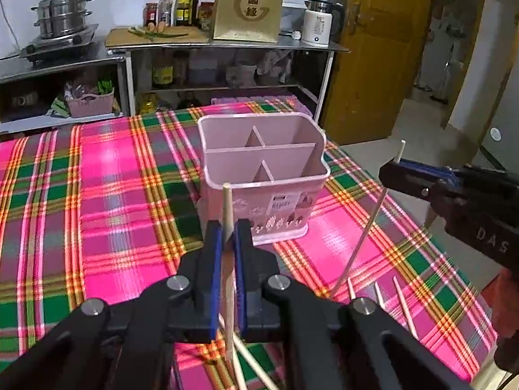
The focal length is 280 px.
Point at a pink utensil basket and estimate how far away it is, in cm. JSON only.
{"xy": [268, 156], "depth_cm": 32.8}
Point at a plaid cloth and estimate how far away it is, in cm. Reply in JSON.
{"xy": [61, 219], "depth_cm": 34.8}
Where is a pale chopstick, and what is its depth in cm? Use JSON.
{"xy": [401, 296], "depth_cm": 27.9}
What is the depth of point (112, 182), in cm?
42.3
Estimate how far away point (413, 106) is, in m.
2.772
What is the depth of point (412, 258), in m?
0.331
